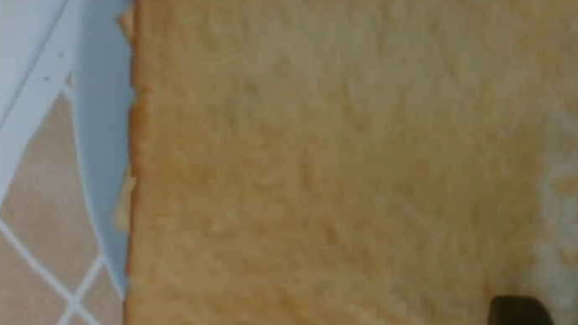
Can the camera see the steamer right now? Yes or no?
No

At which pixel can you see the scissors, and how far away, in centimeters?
Scissors not found

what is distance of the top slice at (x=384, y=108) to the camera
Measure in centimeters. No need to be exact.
12 centimetres

